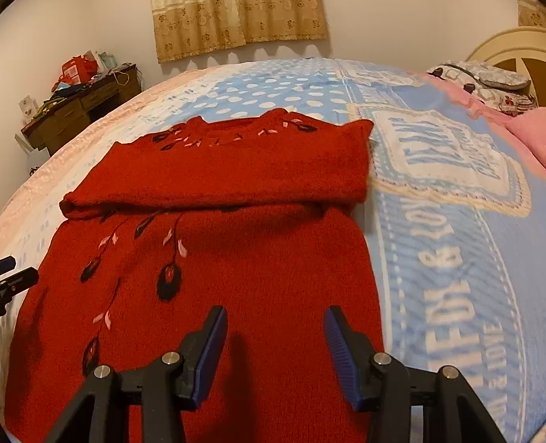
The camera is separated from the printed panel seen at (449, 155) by twenty-six centimetres.
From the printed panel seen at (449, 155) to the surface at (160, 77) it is two hundred fifty-two centimetres.
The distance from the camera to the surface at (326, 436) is eight centimetres.
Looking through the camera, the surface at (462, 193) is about twenty-one centimetres away.
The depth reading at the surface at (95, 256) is eighteen centimetres.
